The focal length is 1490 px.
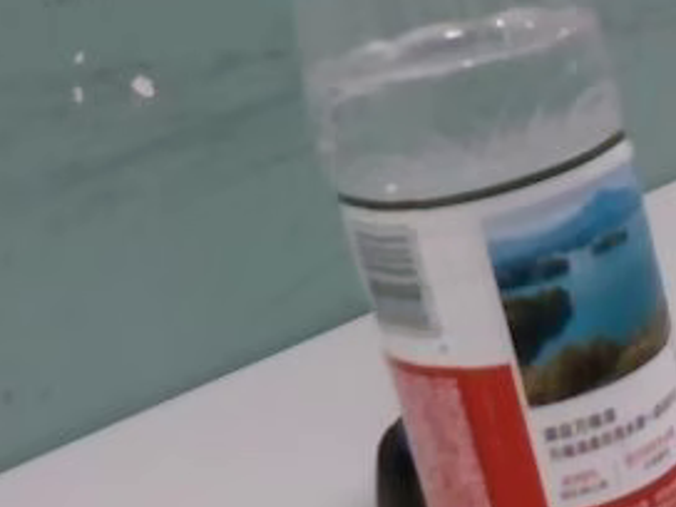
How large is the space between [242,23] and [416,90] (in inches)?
12.36

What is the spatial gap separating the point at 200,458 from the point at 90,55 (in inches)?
6.27

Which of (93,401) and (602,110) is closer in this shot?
(602,110)

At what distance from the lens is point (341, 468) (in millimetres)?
498

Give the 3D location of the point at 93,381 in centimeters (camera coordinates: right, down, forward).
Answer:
(-9.6, 5.0, 58.4)

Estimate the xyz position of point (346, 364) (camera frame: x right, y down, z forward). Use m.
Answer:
(0.003, 0.044, 0.588)

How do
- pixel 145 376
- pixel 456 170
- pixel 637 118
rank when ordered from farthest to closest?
pixel 637 118 → pixel 145 376 → pixel 456 170

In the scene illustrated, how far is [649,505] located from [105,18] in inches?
12.97

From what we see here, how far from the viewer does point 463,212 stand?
11.58 inches

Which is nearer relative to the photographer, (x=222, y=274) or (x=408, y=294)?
(x=408, y=294)

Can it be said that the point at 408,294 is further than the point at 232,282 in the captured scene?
No

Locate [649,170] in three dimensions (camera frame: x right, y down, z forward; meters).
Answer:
(0.146, -0.039, 0.706)

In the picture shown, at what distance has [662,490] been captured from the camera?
0.314 m

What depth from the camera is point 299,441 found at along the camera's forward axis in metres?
0.527

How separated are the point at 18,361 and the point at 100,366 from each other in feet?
0.109

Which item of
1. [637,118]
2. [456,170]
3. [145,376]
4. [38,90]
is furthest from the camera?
[637,118]

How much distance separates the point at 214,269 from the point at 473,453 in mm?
302

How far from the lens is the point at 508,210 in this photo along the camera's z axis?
0.957 feet

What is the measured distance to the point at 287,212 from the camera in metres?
0.616

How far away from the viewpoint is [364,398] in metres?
0.550

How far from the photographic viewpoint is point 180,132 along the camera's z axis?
589mm

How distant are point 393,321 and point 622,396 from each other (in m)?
0.049

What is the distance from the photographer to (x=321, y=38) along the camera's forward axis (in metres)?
0.306
